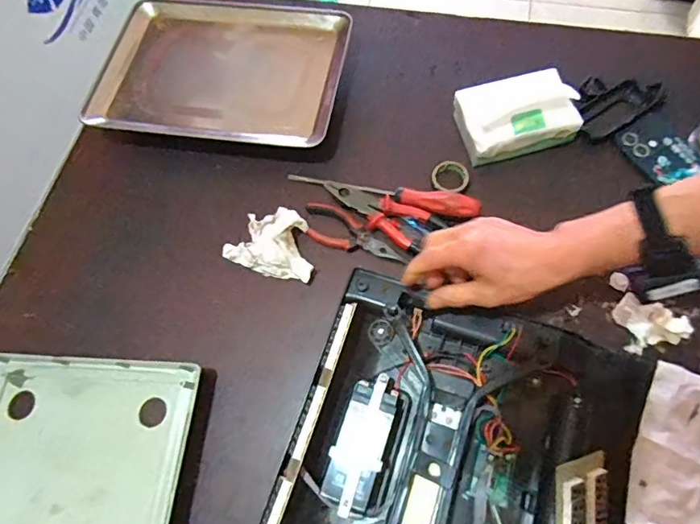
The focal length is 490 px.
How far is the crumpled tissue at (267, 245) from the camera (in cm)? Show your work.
Edge pixels: (222, 257), (303, 257)
Physical size across the view ~ 10.1 cm
Apparent size = 303 - 222 = 81 px
Distance from the camera = focal length * physical size / apparent size = 490 * 10.1 / 81 = 61.1 cm
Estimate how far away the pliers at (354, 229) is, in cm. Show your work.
Edge pixels: (305, 208), (408, 260)
Physical size across the view ~ 14.3 cm
Apparent size = sqrt((408 - 305)**2 + (260 - 208)**2) = 115 px
Distance from the camera = focal length * physical size / apparent size = 490 * 14.3 / 115 = 60.9 cm
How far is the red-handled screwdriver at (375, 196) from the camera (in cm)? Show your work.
Edge pixels: (289, 180), (478, 200)
Physical size across the view ~ 24.3 cm
Apparent size = sqrt((478 - 289)**2 + (200 - 180)**2) = 190 px
Distance from the camera = focal length * physical size / apparent size = 490 * 24.3 / 190 = 62.7 cm
